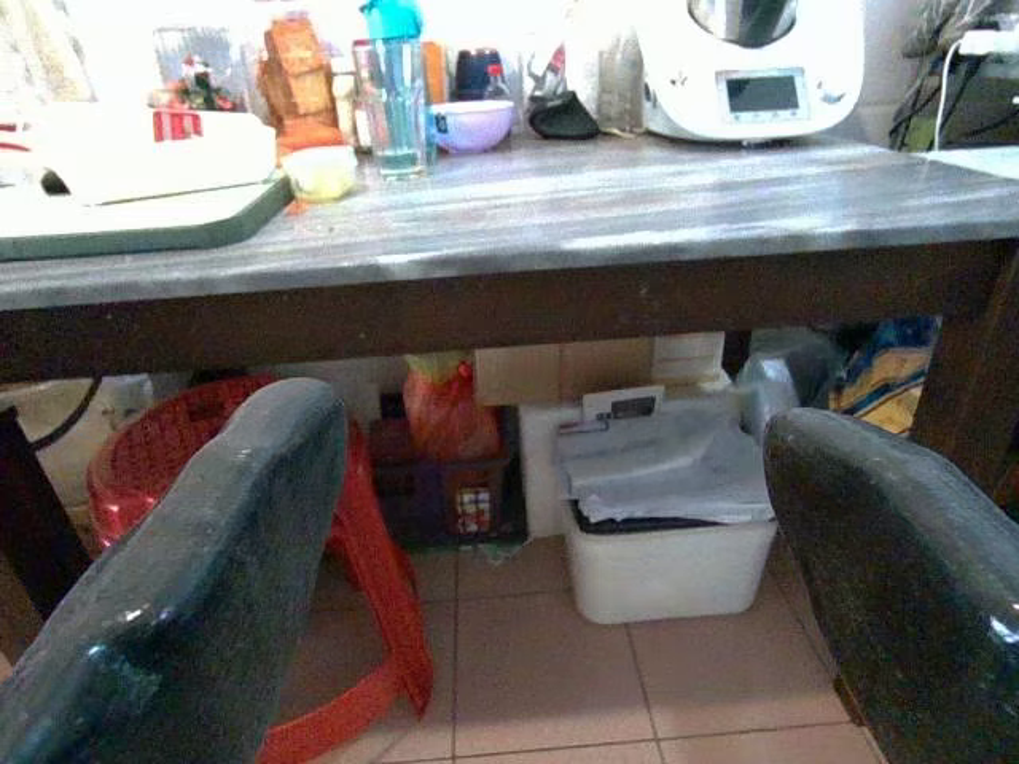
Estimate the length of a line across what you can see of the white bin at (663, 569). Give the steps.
True size ≈ 28.5 cm
Edge pixels: (570, 566), (760, 574)
Size in pixels = sqrt((760 - 570)^2 + (574 - 566)^2) = 190 px
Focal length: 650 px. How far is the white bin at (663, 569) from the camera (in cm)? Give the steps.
Distance from the camera = focal length * true size / size in pixels = 650 * 28.5 / 190 = 97.5 cm
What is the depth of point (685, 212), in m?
0.546
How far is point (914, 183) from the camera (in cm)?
60.1
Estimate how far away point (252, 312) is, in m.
0.495
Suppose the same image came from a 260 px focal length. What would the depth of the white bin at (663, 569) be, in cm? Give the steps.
Distance from the camera = focal length * true size / size in pixels = 260 * 28.5 / 190 = 39.0 cm
